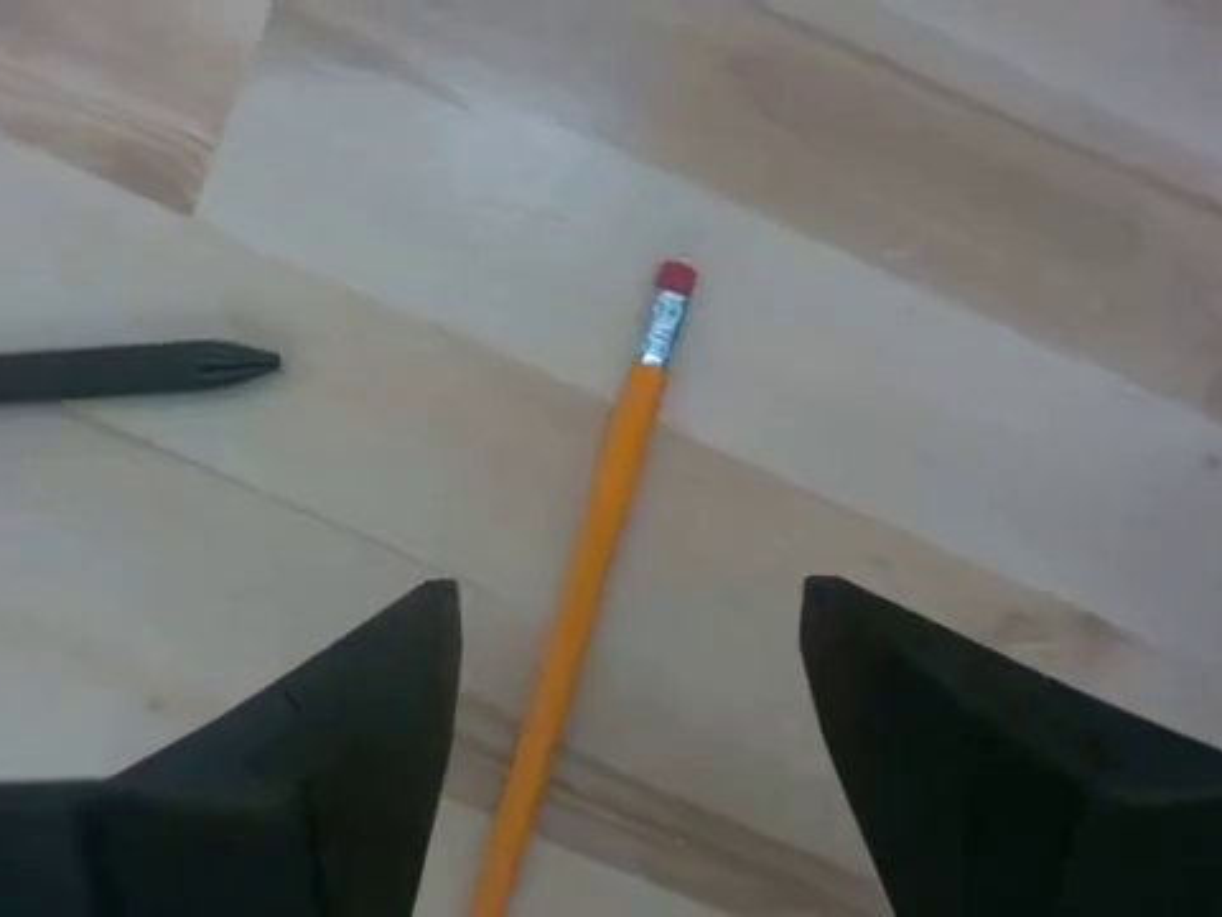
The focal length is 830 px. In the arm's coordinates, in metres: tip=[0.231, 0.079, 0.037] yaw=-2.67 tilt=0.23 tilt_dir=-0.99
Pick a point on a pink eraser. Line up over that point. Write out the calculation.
Pink eraser: at (678, 276)
Where the gripper would land: (616, 527)
Error right in the picture ≈ 0.011 m
Error up in the picture ≈ 0.046 m
Picture right, in the arm's axes = (cos(yaw), sin(yaw)) = (cos(-2.67), sin(-2.67)) = (-0.891, -0.454)
Picture up, in the arm's axes = (-sin(yaw), cos(yaw)) = (0.454, -0.891)
Move = error right × picture right + error up × picture up = 0.011 × (-0.891, -0.454) + 0.046 × (0.454, -0.891) = (0.011, -0.046) m
Target = tip + move = (0.231, 0.079) + (0.011, -0.046) = (0.242, 0.033) m
Length of the move = √(0.011² + (-0.046)²) = 0.047 m
Lined up before the move (within 0.02 m)? 0.047 ≥ 0.02, so no
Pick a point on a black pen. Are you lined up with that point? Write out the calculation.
Black pen: at (197, 365)
Where the gripper would land: (616, 527)
Error right in the picture ≈ -0.078 m
Error up in the picture ≈ 0.030 m
Picture right, in the arm's axes = (cos(yaw), sin(yaw)) = (cos(-2.67), sin(-2.67)) = (-0.891, -0.454)
Picture up, in the arm's axes = (-sin(yaw), cos(yaw)) = (0.454, -0.891)
Move = error right × picture right + error up × picture up = -0.078 × (-0.891, -0.454) + 0.030 × (0.454, -0.891) = (0.083, 0.009) m
Target = tip + move = (0.231, 0.079) + (0.083, 0.009) = (0.314, 0.088) m
Length of the move = √(0.083² + 0.009²) = 0.083 m
Lined up (within 0.02 m)? 0.083 ≥ 0.02, so no
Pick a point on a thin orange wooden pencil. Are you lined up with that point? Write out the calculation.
Thin orange wooden pencil: at (632, 421)
Where the gripper would land: (616, 527)
Error right in the picture ≈ 0.002 m
Error up in the picture ≈ 0.020 m
Picture right, in the arm's axes = (cos(yaw), sin(yaw)) = (cos(-2.67), sin(-2.67)) = (-0.891, -0.454)
Picture up, in the arm's axes = (-sin(yaw), cos(yaw)) = (0.454, -0.891)
Move = error right × picture right + error up × picture up = 0.002 × (-0.891, -0.454) + 0.020 × (0.454, -0.891) = (0.007, -0.019) m
Target = tip + move = (0.231, 0.079) + (0.007, -0.019) = (0.238, 0.060) m
Length of the move = √(0.007² + (-0.019)²) = 0.02025 m
Lined up (within 0.02 m)? 0.02025 ≥ 0.02, so no
